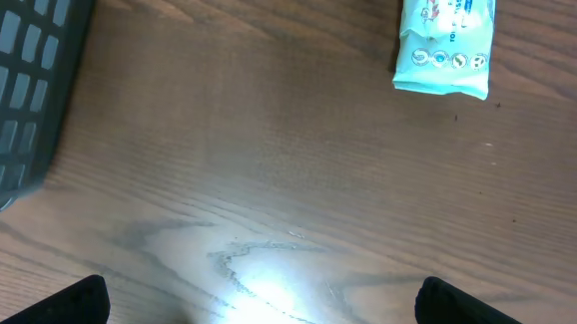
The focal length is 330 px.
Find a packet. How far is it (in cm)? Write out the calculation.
Location: (447, 29)
Opposite edges: (400, 41), (489, 50)
Apparent size = √((489 − 400)² + (50 − 41)²) = 89 px
Physical size ≈ 6.8 cm
Distance from the camera = focal length × physical size ÷ apparent size = 330 × 6.8 ÷ 89 = 25.2 cm
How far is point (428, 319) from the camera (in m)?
0.090
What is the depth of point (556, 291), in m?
0.301
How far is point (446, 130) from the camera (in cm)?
29.8
